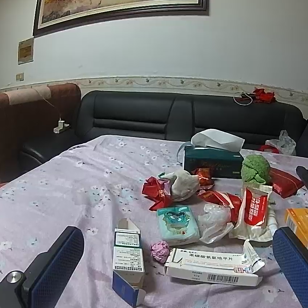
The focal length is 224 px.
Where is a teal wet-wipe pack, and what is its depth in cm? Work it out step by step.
Pixel: (178, 225)
Endpoints: (159, 228), (196, 222)
Apparent span = √((196 − 159)² + (228 − 222)²) = 37 px
Actual span ≈ 5.6 cm
Distance from the camera = focal length × actual span ÷ apparent span = 224 × 5.6 ÷ 37 = 33.9 cm
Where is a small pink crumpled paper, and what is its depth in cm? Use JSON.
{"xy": [160, 249], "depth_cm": 27.1}
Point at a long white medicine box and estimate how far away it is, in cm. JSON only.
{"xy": [213, 267], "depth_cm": 24.6}
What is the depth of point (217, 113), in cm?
151.8
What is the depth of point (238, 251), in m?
0.302
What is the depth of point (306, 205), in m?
0.421
